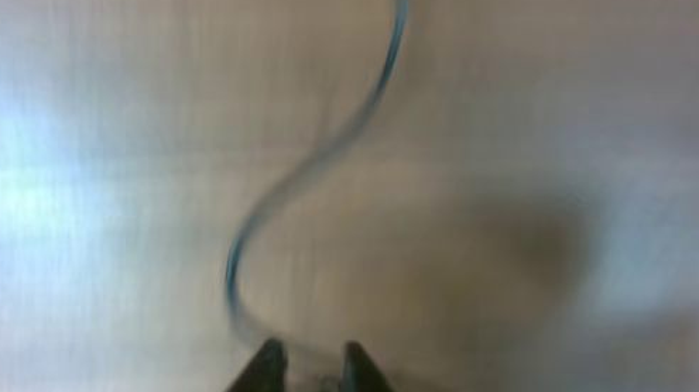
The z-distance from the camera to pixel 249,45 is 22.5 cm.
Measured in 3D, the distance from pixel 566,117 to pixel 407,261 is 11.8 cm.
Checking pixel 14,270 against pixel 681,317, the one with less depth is pixel 14,270.
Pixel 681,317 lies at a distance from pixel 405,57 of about 21.2 cm.
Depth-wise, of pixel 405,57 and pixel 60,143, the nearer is pixel 60,143.
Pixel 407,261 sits 23.7 cm from the camera.
